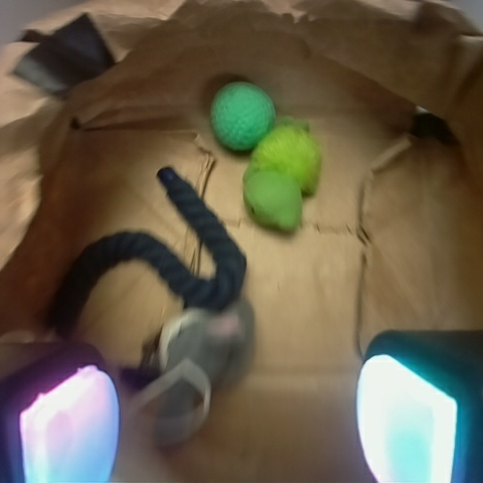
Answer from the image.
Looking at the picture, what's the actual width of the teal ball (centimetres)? 4.1 cm
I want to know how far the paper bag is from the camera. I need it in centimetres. 12.0 cm
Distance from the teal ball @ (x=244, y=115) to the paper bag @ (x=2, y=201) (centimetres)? 13.9 cm
